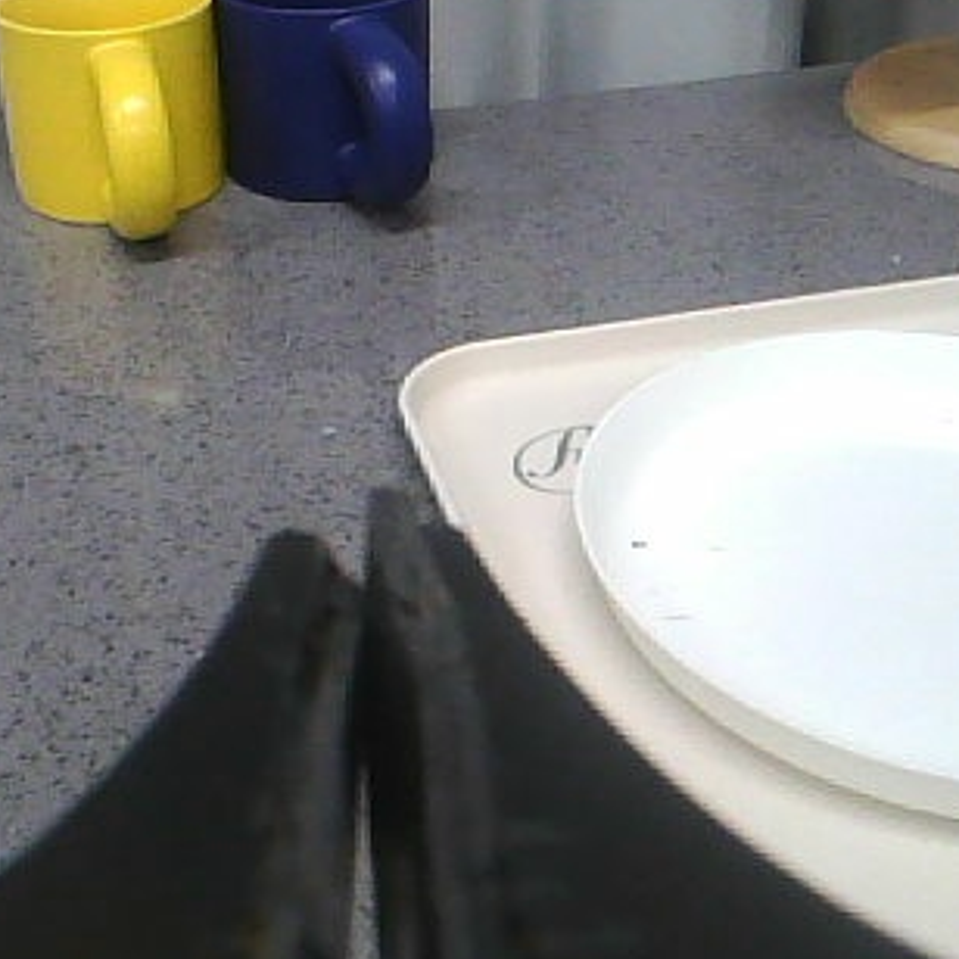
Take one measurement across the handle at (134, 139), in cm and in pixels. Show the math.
Physical size ≈ 7.4 cm
Endpoints: (123, 40), (146, 238)
Size in the image = √((146 − 123)² + (238 − 40)²) = 199 px
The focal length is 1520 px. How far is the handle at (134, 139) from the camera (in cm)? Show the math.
Distance from the camera = focal length × physical size / size in the image = 1520 × 7.4 / 199 = 56.5 cm
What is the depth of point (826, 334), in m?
0.466
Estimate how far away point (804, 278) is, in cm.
54.5
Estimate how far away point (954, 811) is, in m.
0.319
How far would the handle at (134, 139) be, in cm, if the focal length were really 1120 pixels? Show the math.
Distance from the camera = focal length × physical size / size in the image = 1120 × 7.4 / 199 = 41.6 cm
